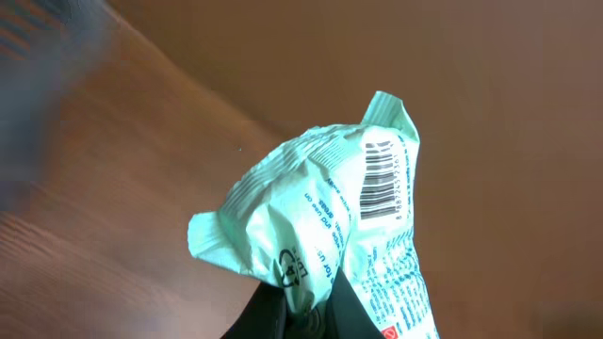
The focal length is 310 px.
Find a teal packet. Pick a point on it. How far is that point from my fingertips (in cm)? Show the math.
Where the fingertips would meet: at (299, 278), depth ≈ 9.5 cm
Teal packet: at (315, 215), depth ≈ 8.2 cm
Forward = object depth − fingertip depth = 8.2 − 9.5 = -1.3 cm
Right of the fingertips ≈ 0.4 cm
Down from the fingertips ≈ -2.2 cm
Total distance = √(forward² + right² + down²) = √((-1.3)² + 0.4² + (-2.2)²) = 2.6 cm
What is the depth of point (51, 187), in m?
0.399
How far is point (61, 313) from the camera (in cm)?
35.2
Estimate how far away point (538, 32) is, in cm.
42.4
